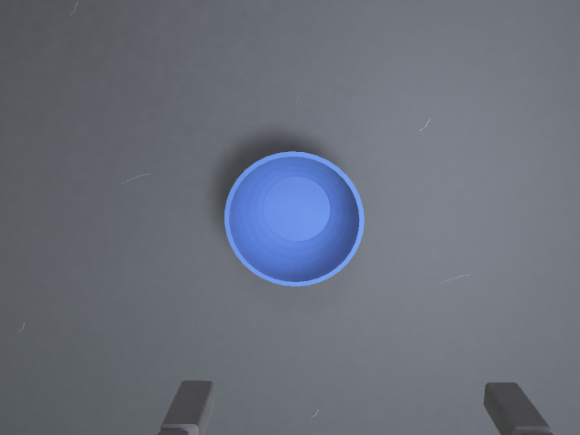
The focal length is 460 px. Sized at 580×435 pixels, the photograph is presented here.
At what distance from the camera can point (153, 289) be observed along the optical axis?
1.154 feet

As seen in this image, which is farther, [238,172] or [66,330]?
[66,330]

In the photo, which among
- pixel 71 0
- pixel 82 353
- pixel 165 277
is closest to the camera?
pixel 71 0

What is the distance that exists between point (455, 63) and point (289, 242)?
0.162m

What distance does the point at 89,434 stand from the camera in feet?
1.285

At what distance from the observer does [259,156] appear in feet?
1.046

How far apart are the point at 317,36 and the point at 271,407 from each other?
0.282 m

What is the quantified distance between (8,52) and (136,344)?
22.4cm

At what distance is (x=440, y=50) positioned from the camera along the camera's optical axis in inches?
11.50

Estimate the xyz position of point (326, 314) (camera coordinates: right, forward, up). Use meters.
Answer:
(0.028, 0.347, -0.073)

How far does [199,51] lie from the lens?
11.96 inches

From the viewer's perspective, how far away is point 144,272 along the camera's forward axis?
349 millimetres

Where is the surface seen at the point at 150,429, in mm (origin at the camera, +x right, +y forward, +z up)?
(-114, 386, -174)

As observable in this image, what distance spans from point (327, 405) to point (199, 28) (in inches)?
11.54

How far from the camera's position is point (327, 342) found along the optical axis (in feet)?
1.158

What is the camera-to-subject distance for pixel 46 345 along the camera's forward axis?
37.2 cm

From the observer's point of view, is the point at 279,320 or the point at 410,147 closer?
the point at 410,147

